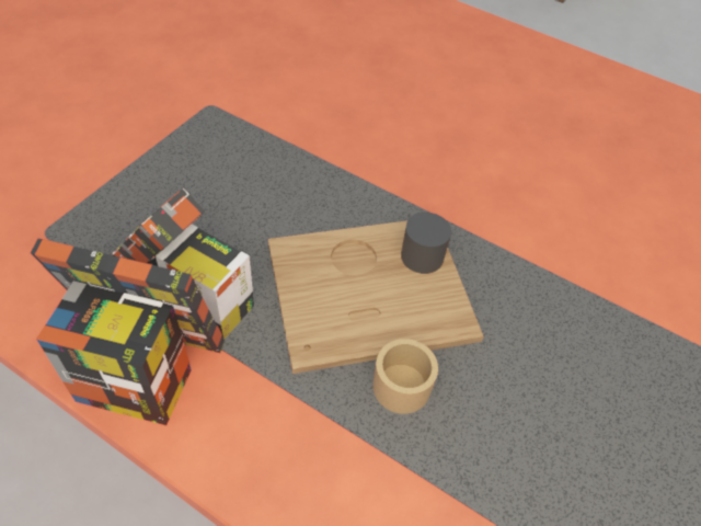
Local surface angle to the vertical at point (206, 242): 90 degrees
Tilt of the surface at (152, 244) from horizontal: 89 degrees
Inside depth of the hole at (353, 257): 0.6 cm
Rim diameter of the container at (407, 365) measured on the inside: 3.9 cm
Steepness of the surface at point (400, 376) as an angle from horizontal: 0 degrees
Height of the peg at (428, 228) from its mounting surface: 4.0 cm
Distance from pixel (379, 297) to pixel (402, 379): 8.1 cm
